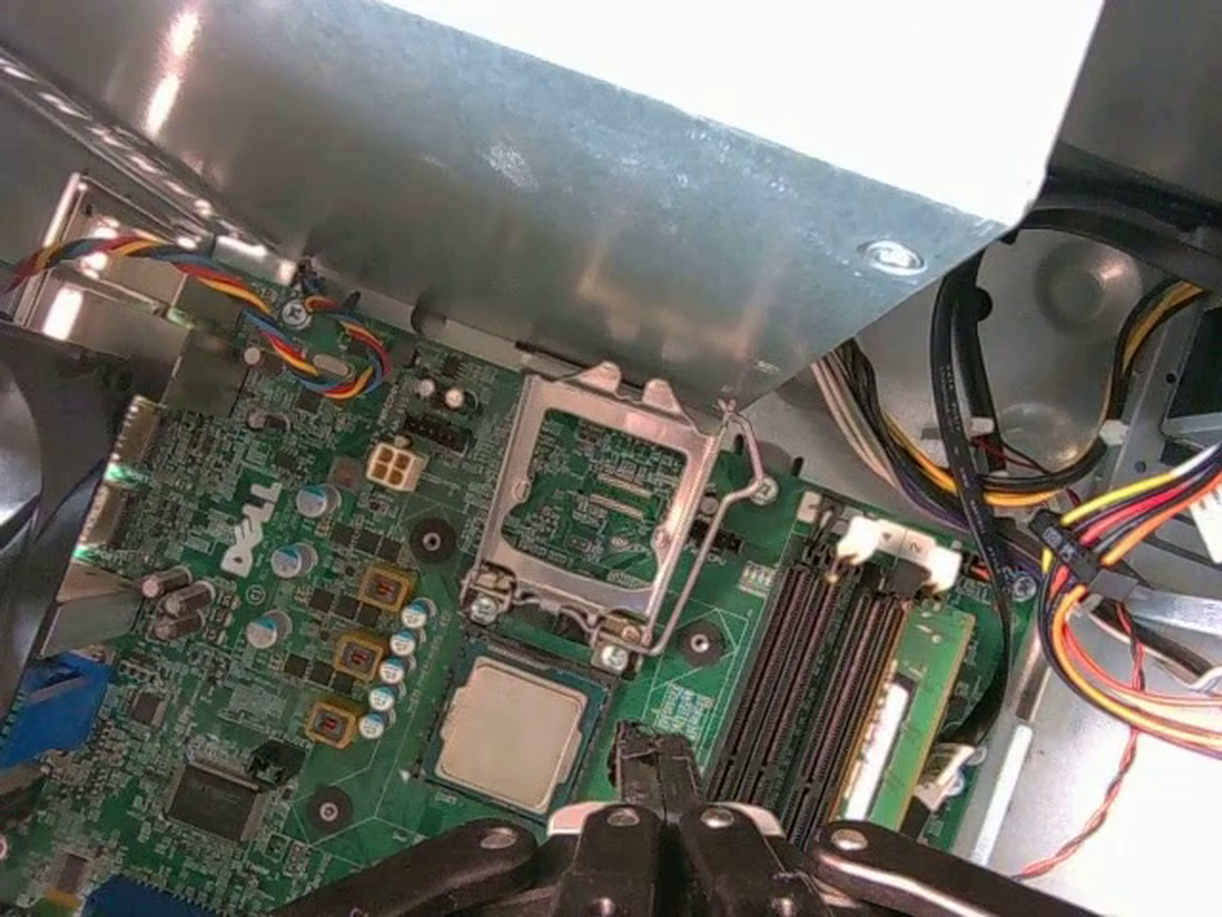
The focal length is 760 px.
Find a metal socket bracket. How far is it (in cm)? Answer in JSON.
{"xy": [506, 577], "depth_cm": 19.9}
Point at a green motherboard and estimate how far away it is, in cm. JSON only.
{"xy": [218, 705], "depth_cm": 20.0}
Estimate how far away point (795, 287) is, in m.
0.092
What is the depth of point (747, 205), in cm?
7.4
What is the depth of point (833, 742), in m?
0.193
